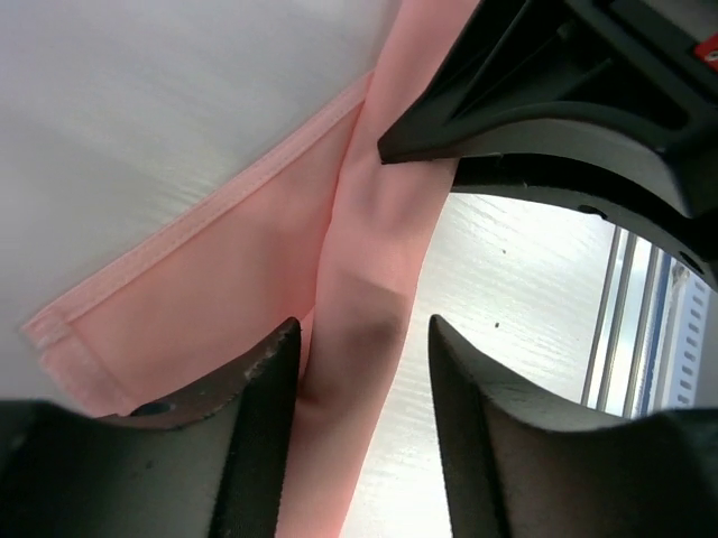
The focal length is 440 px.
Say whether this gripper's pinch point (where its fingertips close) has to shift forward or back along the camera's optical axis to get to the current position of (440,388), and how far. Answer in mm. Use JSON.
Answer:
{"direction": "back", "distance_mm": 25}

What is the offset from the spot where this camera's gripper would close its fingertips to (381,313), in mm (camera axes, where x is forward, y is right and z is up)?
(11, 8, 3)

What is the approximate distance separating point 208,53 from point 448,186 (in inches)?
3.91

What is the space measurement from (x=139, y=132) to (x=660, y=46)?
144 mm

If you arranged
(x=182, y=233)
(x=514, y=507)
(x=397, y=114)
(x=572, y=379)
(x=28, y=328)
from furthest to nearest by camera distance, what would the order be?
(x=572, y=379) → (x=397, y=114) → (x=182, y=233) → (x=28, y=328) → (x=514, y=507)

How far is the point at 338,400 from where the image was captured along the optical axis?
0.16 metres

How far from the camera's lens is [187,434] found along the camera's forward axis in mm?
59

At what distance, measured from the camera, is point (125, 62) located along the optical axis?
0.14 metres

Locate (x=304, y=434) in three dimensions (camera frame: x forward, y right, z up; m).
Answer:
(0.155, -0.021, -0.058)

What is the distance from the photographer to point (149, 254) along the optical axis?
144 millimetres

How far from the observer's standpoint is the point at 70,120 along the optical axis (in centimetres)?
13.4

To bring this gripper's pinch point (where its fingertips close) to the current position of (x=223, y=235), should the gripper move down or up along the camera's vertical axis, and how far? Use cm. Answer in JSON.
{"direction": "up", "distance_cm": 3.1}

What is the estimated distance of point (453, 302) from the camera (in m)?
0.21

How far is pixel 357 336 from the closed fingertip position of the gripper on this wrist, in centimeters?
1.1

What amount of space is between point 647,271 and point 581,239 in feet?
0.24

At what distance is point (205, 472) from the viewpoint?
0.06 metres

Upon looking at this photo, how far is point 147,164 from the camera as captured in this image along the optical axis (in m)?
0.14

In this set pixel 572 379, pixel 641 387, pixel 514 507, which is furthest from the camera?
pixel 641 387

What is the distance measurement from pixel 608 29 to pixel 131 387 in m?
0.16

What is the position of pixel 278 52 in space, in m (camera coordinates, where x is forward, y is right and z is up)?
(0.169, -0.034, 0.085)

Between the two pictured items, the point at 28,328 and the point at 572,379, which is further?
the point at 572,379

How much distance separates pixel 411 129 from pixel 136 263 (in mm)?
105

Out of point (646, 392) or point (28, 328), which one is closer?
point (28, 328)

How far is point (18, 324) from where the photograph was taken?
0.413 ft

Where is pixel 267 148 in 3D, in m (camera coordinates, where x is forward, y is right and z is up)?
(0.166, -0.037, 0.046)

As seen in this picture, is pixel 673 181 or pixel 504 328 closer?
pixel 673 181
